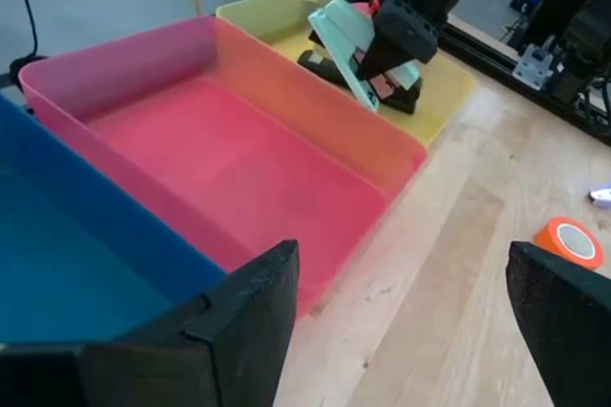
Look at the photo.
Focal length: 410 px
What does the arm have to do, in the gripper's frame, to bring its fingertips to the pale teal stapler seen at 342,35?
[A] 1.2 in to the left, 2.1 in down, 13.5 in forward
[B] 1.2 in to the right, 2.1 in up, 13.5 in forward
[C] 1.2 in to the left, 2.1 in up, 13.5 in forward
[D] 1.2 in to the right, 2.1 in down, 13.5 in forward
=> C
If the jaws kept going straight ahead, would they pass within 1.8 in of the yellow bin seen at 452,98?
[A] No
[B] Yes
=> A
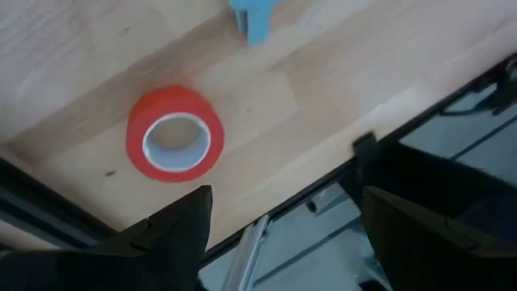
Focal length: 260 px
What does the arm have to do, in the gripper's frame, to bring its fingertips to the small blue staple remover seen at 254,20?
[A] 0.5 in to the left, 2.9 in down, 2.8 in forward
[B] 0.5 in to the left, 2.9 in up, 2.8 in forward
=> B
